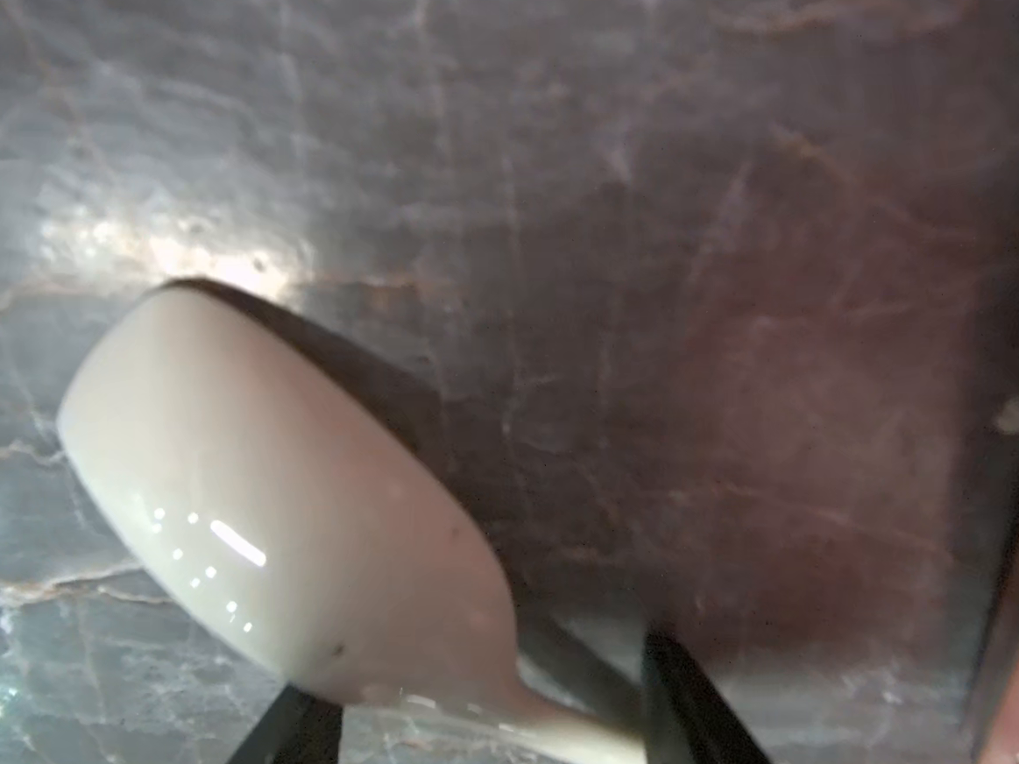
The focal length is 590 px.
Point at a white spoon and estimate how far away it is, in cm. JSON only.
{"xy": [280, 513], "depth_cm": 6.6}
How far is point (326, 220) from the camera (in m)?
0.062
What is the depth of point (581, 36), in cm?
5.4
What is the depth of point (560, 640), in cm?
9.4
